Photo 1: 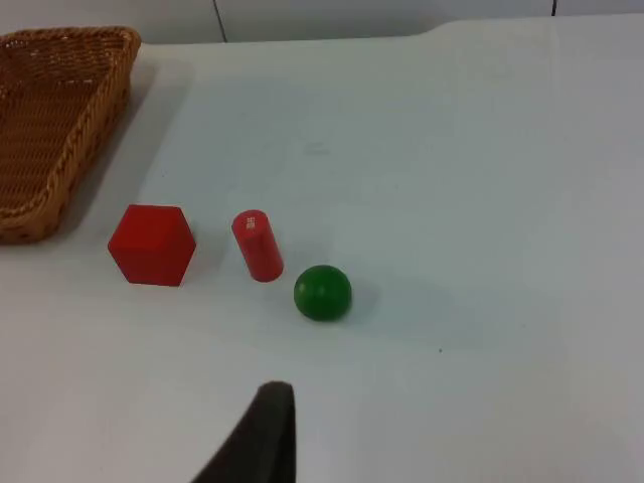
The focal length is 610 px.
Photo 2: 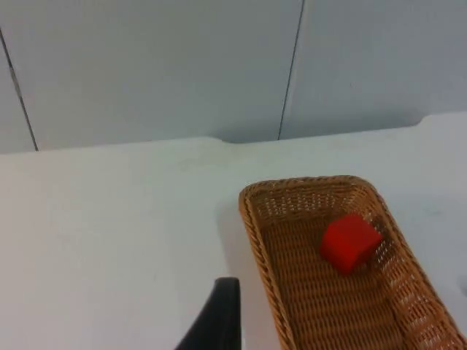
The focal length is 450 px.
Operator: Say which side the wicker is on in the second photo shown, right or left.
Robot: right
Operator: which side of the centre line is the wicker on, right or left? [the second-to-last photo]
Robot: left
